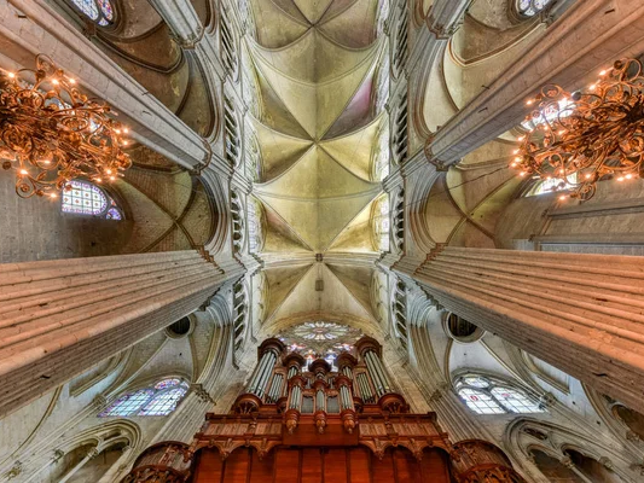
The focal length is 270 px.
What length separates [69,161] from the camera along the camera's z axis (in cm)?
414

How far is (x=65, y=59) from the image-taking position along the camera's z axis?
386 centimetres

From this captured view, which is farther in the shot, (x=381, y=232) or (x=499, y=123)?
(x=381, y=232)

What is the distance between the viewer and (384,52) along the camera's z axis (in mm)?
11978

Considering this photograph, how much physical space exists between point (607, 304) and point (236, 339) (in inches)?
439

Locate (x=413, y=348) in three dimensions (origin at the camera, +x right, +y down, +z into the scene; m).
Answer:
(3.51, 4.10, 10.62)

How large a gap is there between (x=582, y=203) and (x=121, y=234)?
1583 centimetres

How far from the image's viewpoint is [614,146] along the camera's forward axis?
12.7 ft

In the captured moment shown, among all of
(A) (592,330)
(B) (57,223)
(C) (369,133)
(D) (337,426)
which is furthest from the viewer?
(C) (369,133)

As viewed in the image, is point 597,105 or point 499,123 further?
point 499,123

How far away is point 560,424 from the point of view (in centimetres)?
807

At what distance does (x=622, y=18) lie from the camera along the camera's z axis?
3406mm

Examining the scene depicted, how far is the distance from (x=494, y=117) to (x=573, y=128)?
6.03 feet

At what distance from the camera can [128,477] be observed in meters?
4.49

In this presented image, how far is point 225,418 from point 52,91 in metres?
6.58

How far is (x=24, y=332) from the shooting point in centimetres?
320

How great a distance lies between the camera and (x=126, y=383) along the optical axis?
10.3 m

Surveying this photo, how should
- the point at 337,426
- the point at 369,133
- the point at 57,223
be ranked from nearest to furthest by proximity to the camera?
the point at 337,426, the point at 57,223, the point at 369,133

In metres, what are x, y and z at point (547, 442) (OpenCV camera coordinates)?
(6.31, 5.63, 7.84)

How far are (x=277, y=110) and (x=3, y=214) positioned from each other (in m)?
11.5

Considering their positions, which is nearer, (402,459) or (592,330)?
(592,330)

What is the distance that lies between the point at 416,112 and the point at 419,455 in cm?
929

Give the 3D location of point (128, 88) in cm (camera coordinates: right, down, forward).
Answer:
(-351, -277, 488)
